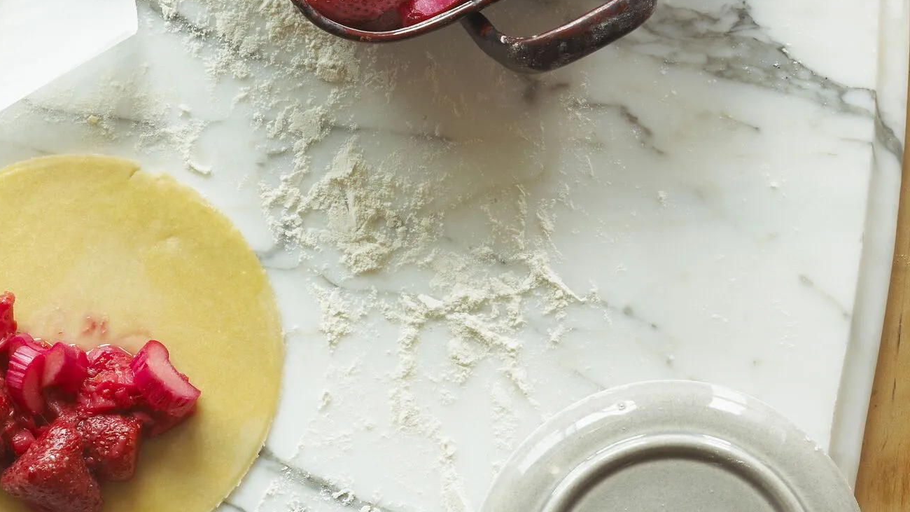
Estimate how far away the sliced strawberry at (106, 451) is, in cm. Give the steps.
Endpoints: (110, 413), (110, 481)
Physical size ≈ 2.6 cm
Size in pixels = 481 − 413 = 68 px
Focal length ≈ 2790 px
Depth = focal length × physical size ÷ size in pixels = 2790 × 2.6 ÷ 68 = 106.7 cm
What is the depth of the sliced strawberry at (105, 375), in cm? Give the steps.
Endpoints: (108, 343), (108, 412)
Physical size ≈ 2.7 cm
Size in pixels = 412 − 343 = 69 px
Depth = focal length × physical size ÷ size in pixels = 2790 × 2.7 ÷ 69 = 109.2 cm
